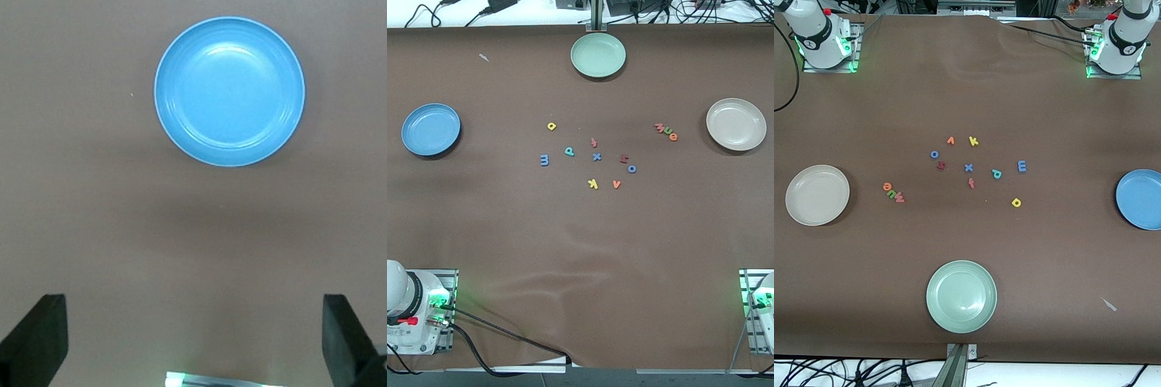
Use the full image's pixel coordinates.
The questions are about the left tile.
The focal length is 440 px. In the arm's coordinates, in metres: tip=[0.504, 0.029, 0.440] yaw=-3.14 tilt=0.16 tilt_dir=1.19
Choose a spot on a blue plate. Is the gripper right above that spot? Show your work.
Blue plate: pixel (230, 91)
Going straight down, the gripper lands at: (235, 108)
Gap right in the image ≈ -0.007 m
Gap up in the image ≈ 0.023 m
Image right, in the arm's axes = (cos(yaw), sin(yaw)) = (cos(-3.14), sin(-3.14)) = (-1.000, -0.002)
Image up, in the arm's axes = (-sin(yaw), cos(yaw)) = (0.002, -1.000)
Move = gap right × image right + gap up × image up = -0.007 × (-1.000, -0.002) + 0.023 × (0.002, -1.000) = (0.007, -0.023) m
Target = tip + move = (0.504, 0.029) + (0.007, -0.023) = (0.511, 0.006) m
Distance to move = √(0.007² + (-0.023)²) = 0.024 m
Lined up (within 0.02 m)? 0.024 ≥ 0.02, so no
